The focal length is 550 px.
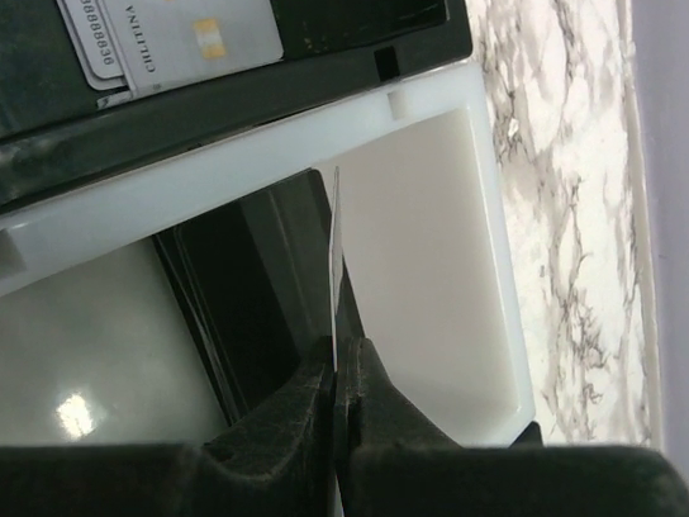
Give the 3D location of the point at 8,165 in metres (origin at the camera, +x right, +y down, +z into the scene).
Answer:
(-0.049, -0.014, 0.082)

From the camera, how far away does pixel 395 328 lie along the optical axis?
19.8cm

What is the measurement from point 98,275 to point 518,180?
0.743 feet

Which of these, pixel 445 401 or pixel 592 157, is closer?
pixel 445 401

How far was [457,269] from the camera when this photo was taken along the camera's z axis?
16.9cm

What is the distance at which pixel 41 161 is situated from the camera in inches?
3.36

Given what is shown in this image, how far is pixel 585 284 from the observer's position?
0.371 m

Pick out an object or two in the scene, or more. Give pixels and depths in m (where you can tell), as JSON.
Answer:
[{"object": "credit card", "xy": [335, 269]}, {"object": "tray", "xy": [208, 180], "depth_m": 0.103}]

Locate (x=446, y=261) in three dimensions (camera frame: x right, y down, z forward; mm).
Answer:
(32, 1, 171)

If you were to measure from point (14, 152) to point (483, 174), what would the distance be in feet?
0.372

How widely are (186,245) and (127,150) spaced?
0.239 feet

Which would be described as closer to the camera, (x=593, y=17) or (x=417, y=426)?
(x=417, y=426)

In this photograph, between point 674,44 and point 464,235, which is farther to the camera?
point 674,44

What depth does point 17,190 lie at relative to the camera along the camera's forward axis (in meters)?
0.084

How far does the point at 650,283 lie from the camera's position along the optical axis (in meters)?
0.447

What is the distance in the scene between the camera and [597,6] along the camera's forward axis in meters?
0.348

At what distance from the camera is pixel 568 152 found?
1.116 ft

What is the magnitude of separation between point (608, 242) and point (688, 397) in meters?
0.212
